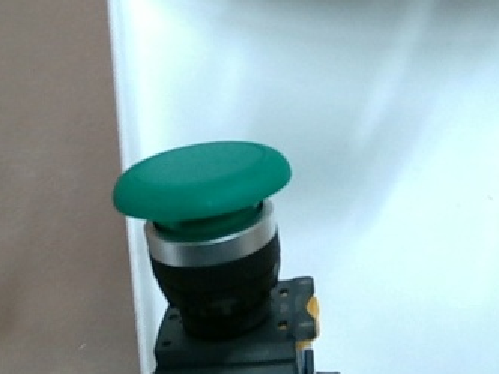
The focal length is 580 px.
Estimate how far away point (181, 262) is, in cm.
12.3
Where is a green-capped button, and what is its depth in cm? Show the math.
Location: (182, 188)
Endpoints: (113, 197), (288, 181)
Span in the image = √((288 − 113)² + (197 − 181)²) = 176 px
True span ≈ 3.9 cm
Depth = focal length × true span ÷ span in the image = 580 × 3.9 ÷ 176 = 12.9 cm
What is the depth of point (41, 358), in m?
0.304
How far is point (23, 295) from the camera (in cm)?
29.1
